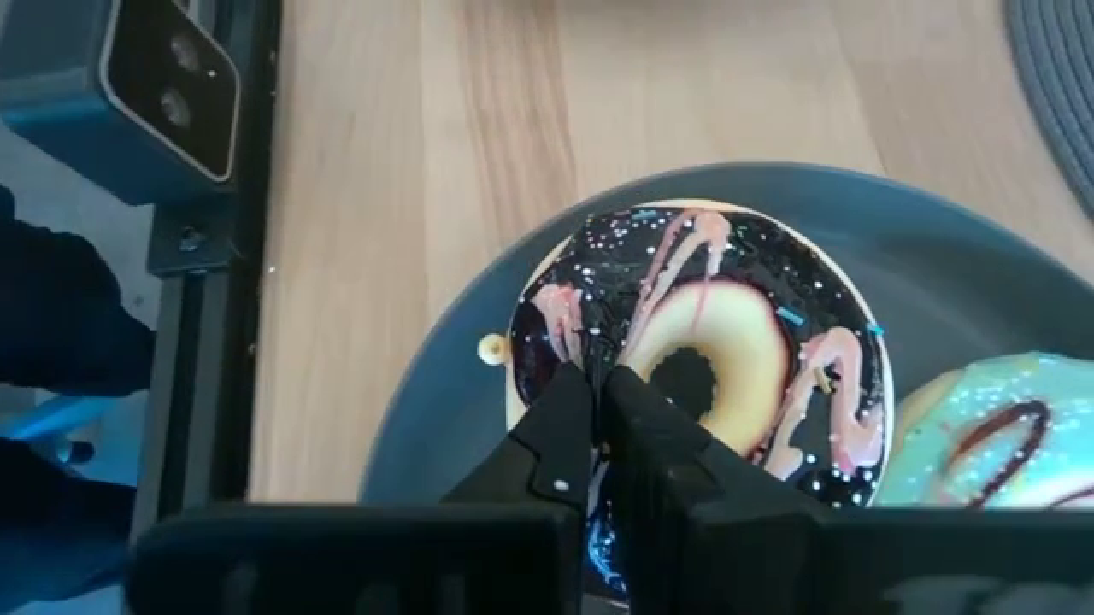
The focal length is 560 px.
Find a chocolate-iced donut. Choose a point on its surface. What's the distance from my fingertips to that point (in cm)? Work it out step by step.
Where the fingertips would meet: at (601, 404), depth ~ 10.9 cm
Chocolate-iced donut: at (710, 376), depth ~ 11.0 cm
Ahead = object depth - fingertip depth = 11.0 - 10.9 = 0.1 cm
Right of the fingertips ~ 2.2 cm
Down from the fingertips ~ -0.5 cm
Distance = sqrt(ahead**2 + right**2 + down**2) = sqrt(0.1**2 + 2.2**2 + (-0.5)**2) = 2.3 cm
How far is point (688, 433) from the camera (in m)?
0.076
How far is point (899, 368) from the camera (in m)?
0.135
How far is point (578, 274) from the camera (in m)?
0.113
